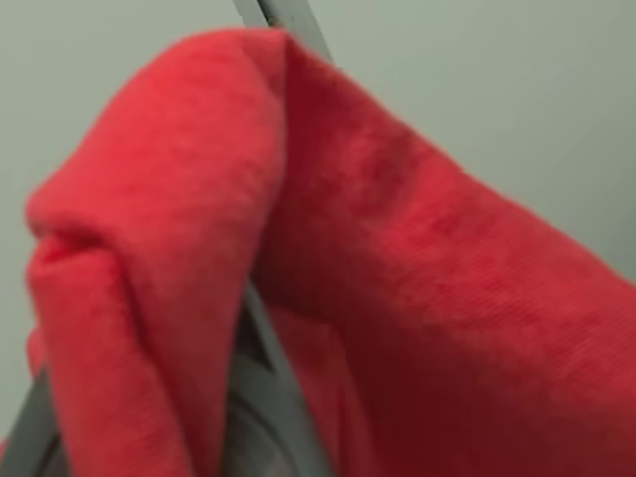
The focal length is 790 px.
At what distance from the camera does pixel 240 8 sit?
68.6 cm

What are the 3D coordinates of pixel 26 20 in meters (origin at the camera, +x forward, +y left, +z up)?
(0.540, 0.211, 0.163)

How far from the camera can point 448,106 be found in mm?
868

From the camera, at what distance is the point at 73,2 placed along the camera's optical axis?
0.57 meters

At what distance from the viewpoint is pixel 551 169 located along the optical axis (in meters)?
0.99

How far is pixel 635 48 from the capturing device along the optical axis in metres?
1.15

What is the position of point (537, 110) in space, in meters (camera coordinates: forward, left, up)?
(0.978, -0.250, 0.152)

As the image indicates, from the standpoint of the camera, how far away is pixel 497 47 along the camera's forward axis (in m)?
0.94

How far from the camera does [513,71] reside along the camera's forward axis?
0.95m

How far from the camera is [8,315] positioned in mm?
517

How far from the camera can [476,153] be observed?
0.89 metres
